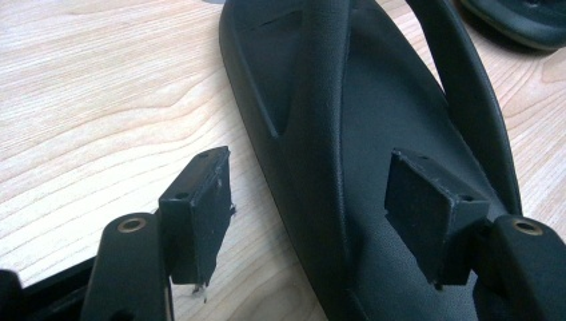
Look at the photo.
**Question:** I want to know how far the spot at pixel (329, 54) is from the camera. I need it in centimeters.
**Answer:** Around 11.8 cm

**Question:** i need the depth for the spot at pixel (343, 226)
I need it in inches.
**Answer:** Around 3.9 in

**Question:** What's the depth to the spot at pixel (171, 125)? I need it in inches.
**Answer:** Around 6.3 in

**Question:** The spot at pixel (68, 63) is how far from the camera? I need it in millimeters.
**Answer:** Around 175 mm

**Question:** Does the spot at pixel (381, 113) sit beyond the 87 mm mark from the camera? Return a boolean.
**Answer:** True

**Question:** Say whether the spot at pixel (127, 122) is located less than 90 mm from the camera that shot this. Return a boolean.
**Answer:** False

